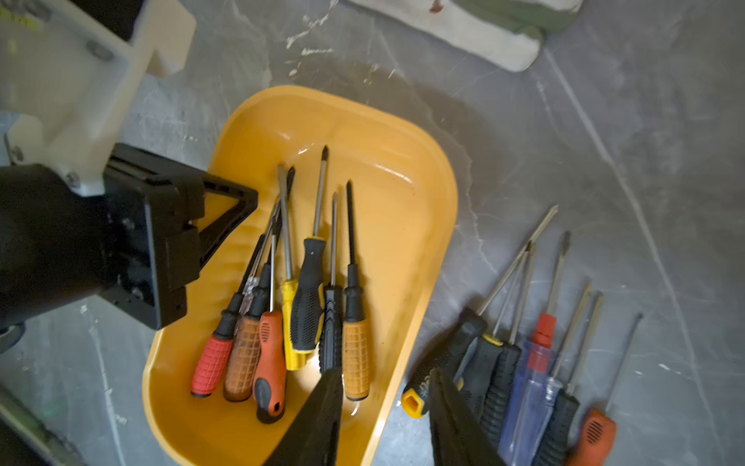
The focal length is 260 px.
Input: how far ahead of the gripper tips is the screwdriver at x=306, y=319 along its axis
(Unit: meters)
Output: Looking down the gripper's axis, the fingertips are behind the screwdriver at x=306, y=319 by 0.087 meters.
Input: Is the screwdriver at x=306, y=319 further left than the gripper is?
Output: Yep
